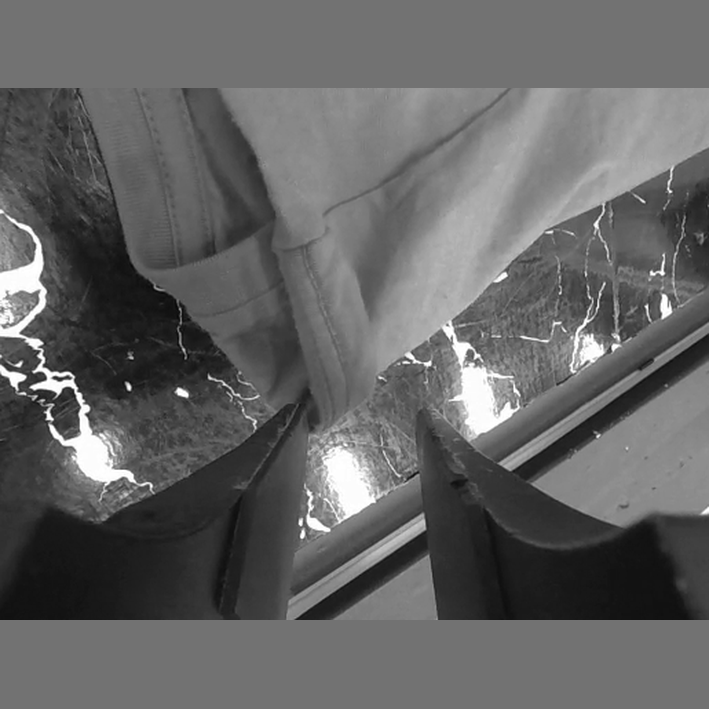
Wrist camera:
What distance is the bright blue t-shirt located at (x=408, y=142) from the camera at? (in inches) 6.2 in
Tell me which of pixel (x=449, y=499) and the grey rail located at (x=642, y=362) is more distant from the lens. the grey rail located at (x=642, y=362)
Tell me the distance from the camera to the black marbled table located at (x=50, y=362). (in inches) 5.6 in
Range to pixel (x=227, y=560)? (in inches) 2.7 in
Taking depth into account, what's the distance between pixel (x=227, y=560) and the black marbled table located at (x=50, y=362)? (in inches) 4.0 in
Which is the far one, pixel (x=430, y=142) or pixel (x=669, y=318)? pixel (x=669, y=318)
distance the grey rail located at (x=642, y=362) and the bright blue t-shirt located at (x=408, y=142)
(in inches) 7.2 in
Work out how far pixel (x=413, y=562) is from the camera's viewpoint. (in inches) 9.3 in
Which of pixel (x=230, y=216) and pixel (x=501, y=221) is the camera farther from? pixel (x=501, y=221)
